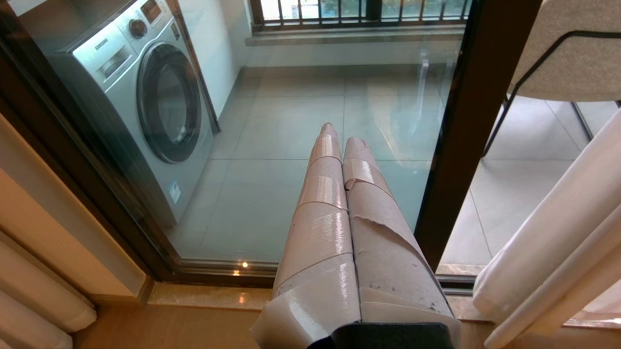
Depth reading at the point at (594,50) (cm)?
118.4
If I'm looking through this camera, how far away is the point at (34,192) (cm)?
78.2
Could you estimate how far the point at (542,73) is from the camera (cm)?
131.9
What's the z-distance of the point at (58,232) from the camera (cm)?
88.9
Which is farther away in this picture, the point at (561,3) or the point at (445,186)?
point at (561,3)
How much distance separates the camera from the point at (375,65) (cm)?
58.3
